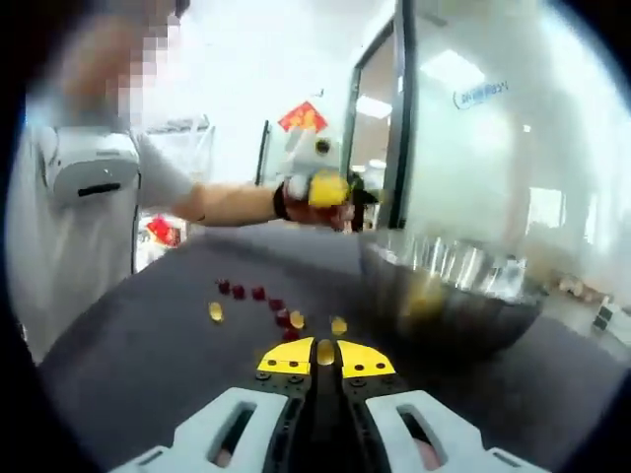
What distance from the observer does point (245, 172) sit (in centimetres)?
178.9

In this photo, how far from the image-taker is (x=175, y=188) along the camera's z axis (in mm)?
320

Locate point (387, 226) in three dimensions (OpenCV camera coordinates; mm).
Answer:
(281, -68, 901)

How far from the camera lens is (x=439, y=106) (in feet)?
1.922

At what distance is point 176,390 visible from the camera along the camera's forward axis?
0.260ft

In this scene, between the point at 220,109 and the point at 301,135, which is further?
the point at 220,109

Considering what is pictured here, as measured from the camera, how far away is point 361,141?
1.659 metres

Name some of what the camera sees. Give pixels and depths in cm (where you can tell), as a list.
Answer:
- red diamond-shaped sign [305, 116]: 168.3 cm
- tabletop [148, 366]
- bowl [449, 296]: 9.8 cm

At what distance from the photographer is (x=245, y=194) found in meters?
0.367

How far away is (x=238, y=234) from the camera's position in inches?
19.58

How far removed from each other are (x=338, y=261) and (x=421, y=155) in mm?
634

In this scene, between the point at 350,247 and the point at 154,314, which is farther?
the point at 350,247

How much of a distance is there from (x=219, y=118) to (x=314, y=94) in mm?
982

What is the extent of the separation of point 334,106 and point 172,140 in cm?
180.0

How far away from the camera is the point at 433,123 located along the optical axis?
64.0 cm

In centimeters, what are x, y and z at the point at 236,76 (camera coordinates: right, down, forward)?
(-93.4, -173.6, 152.3)

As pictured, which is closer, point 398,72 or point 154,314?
point 154,314

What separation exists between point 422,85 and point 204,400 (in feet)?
3.624
